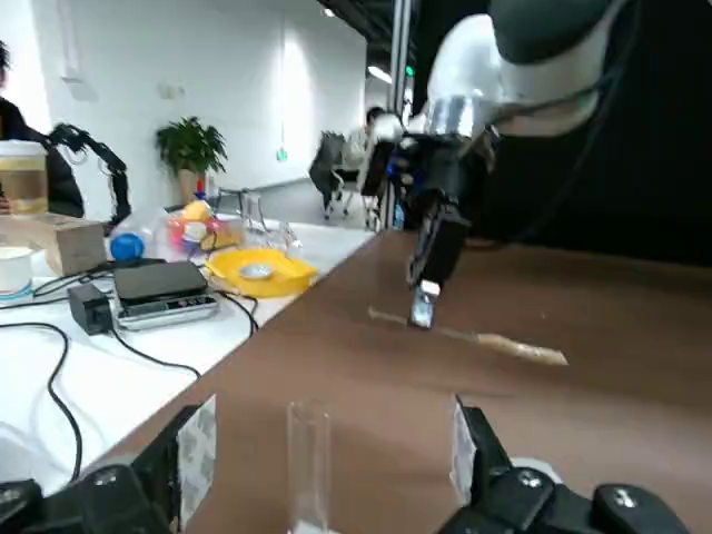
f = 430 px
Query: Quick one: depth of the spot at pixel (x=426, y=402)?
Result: 493 millimeters
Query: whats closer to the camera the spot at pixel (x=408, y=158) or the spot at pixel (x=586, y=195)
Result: The spot at pixel (x=408, y=158)
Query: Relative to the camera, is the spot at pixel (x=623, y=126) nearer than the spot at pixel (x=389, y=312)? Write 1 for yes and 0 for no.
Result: 0
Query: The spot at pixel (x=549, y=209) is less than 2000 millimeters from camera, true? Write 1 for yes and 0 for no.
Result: 1
